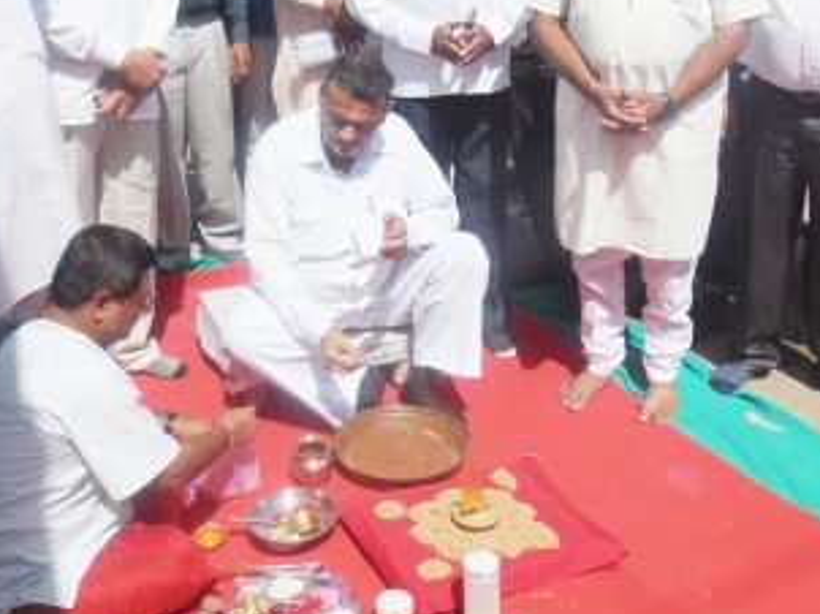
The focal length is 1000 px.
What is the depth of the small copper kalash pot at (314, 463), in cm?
318.7
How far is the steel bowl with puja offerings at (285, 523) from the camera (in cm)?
289.8
